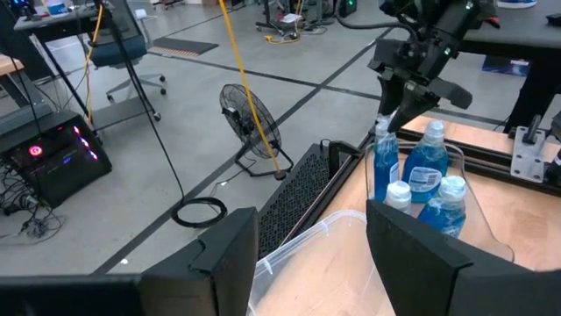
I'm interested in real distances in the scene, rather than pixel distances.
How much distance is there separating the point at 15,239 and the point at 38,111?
83.0cm

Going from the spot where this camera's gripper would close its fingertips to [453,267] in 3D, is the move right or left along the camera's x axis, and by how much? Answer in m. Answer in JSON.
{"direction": "right", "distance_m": 0.025}

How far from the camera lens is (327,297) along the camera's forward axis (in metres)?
0.433

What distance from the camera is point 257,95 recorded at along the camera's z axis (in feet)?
9.596

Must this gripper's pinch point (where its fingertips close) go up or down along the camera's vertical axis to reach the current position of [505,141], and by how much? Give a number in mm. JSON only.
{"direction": "up", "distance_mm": 63}

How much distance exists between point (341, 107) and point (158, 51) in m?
3.370

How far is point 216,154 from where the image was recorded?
218.2 cm

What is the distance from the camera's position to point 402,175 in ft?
1.741

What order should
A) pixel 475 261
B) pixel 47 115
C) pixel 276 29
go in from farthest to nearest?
pixel 276 29 > pixel 47 115 > pixel 475 261

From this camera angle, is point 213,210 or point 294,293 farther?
point 213,210

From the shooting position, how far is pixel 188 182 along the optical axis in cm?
197.9

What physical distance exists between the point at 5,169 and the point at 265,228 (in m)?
2.534

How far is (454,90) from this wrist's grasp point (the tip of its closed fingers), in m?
0.338

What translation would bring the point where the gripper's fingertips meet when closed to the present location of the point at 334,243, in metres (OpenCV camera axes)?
(0.058, 0.090, 0.263)

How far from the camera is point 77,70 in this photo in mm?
3478

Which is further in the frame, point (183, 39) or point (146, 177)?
point (183, 39)

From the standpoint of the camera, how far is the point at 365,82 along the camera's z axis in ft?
9.295

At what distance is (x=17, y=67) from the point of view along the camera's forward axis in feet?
5.622

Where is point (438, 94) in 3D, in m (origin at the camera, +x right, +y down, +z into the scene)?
(0.202, -0.086, 0.365)

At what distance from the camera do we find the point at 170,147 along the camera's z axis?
7.698 ft

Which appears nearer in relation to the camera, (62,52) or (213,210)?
(213,210)

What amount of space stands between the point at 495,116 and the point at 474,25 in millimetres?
1769

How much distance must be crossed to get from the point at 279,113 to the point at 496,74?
82.74 inches

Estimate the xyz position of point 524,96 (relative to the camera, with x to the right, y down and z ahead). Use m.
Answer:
(0.701, -0.185, 0.812)

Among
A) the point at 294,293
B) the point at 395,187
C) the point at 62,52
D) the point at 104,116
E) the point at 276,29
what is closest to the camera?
the point at 395,187

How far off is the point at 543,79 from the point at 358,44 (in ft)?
10.541

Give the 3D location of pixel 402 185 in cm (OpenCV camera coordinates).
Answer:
(15.6, 3.2, 36.7)
